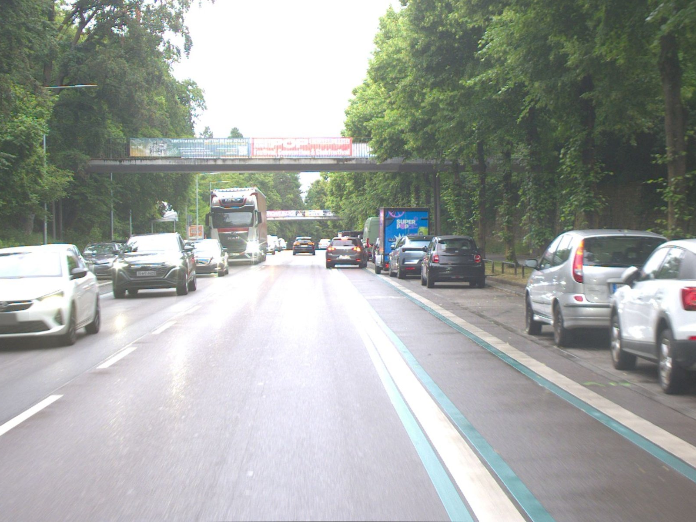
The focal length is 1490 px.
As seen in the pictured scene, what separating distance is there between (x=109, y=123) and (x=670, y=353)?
57.9 m

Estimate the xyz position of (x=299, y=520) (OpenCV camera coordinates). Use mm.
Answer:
(-267, 1409, 8155)

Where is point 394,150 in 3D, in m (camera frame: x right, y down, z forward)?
(2.17, -5.05, 68.87)

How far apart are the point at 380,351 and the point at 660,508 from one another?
1114 centimetres

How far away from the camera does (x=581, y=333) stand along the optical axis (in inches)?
785

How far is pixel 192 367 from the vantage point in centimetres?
1726

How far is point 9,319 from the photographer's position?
21.1 meters

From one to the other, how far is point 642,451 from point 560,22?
21.4m

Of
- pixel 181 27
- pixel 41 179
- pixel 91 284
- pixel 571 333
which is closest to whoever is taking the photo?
pixel 571 333

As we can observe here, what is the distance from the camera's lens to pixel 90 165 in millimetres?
68575

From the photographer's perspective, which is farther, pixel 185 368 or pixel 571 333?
pixel 571 333

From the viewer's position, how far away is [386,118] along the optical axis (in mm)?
69382

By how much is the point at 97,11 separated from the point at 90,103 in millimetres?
4327

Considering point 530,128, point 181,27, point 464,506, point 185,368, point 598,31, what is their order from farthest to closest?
point 181,27 > point 530,128 > point 598,31 > point 185,368 > point 464,506

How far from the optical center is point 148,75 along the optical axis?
67.4 m

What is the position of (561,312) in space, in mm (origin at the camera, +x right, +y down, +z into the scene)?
(2964, 718, 20705)

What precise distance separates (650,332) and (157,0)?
5462 cm

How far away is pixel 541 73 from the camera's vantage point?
36.7 metres

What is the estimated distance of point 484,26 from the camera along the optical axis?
3601cm

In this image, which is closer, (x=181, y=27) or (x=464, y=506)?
(x=464, y=506)

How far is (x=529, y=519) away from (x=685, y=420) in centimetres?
478

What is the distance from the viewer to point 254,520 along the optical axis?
8075 millimetres

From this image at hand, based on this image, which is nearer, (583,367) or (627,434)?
(627,434)
